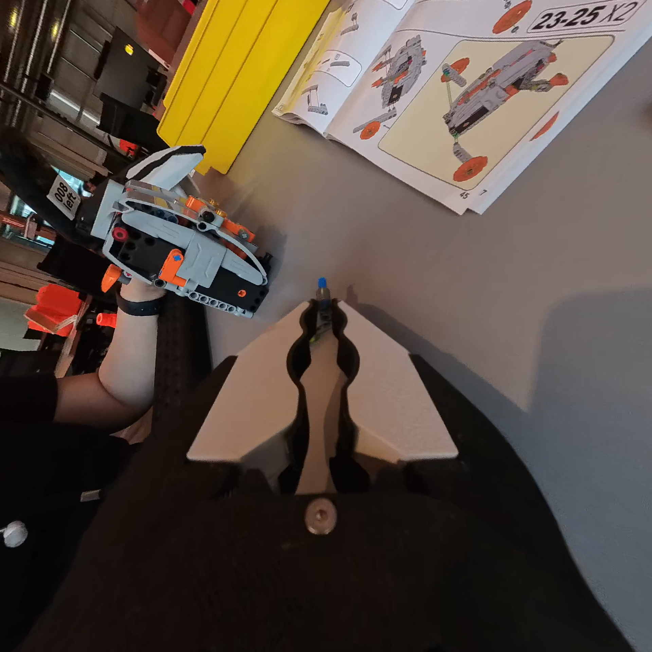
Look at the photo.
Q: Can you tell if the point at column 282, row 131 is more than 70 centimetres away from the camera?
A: No.
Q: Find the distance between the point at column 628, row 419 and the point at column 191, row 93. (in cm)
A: 50.7
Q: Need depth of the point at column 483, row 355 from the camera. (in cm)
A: 10.8
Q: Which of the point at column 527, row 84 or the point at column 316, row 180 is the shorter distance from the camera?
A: point at column 527, row 84
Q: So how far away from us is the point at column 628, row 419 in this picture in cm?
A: 7.8
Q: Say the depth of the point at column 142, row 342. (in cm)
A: 39.2
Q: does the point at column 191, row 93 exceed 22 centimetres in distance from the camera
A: Yes.
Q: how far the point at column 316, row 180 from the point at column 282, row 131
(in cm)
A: 14.7
